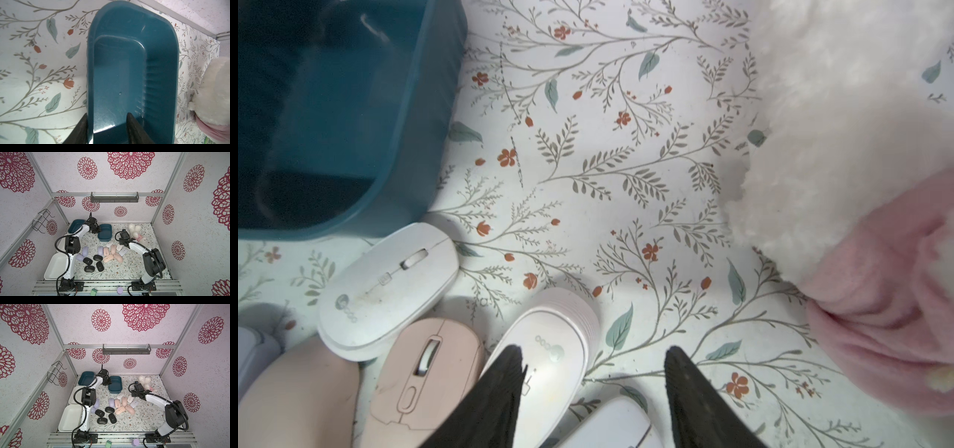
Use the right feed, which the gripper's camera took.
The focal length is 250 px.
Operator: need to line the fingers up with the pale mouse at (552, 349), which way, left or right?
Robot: Left, I think.
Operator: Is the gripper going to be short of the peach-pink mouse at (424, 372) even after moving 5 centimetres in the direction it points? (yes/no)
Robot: No.
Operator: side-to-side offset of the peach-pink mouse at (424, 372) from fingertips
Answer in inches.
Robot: Should be 4.1 inches left.
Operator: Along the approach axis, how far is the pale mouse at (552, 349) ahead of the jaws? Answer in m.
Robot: Approximately 0.045 metres.
